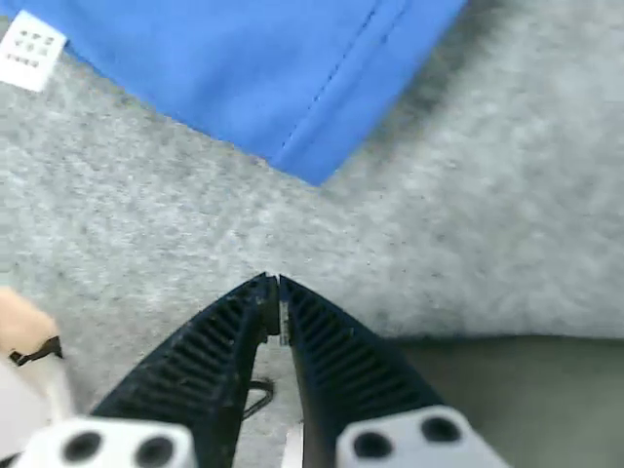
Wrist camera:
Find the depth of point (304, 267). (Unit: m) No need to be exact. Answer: about 0.18 metres
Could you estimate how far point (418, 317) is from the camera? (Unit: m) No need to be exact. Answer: about 0.19 metres
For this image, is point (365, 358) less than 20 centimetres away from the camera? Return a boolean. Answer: true
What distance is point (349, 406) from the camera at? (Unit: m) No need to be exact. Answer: about 0.09 metres
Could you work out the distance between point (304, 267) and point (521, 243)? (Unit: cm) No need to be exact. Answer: about 8 centimetres
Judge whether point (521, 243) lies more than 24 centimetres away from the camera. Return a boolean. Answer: false
